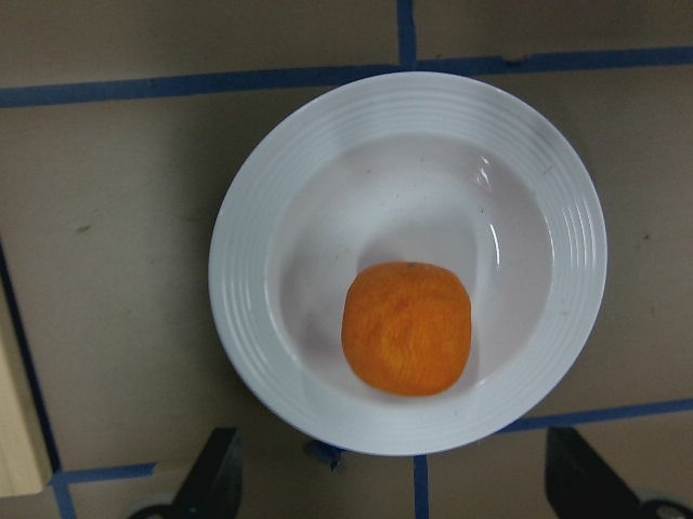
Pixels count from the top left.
[INFO] closer: the point at (401, 82) or the point at (655, 380): the point at (401, 82)
[INFO] the point at (229, 388) z distance from camera: 339mm
[INFO] the point at (270, 40) camera distance: 288mm
